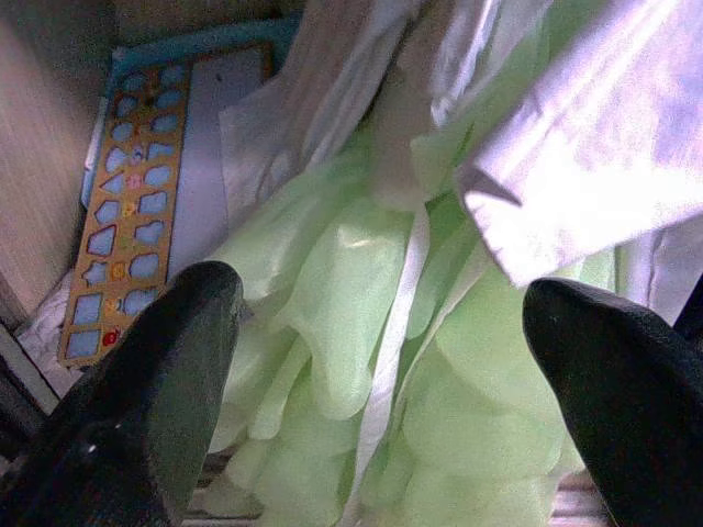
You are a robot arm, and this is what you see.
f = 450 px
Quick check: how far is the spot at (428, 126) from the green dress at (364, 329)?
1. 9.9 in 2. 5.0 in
2. 5.0 in
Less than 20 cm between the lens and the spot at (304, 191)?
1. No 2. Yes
1. No
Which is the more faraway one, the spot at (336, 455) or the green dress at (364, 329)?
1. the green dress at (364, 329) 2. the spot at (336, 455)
2. the spot at (336, 455)
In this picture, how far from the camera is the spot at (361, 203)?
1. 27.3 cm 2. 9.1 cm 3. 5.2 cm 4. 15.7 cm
1. 27.3 cm
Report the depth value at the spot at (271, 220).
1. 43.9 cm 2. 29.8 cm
2. 29.8 cm
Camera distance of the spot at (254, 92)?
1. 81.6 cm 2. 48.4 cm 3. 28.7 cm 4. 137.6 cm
2. 48.4 cm
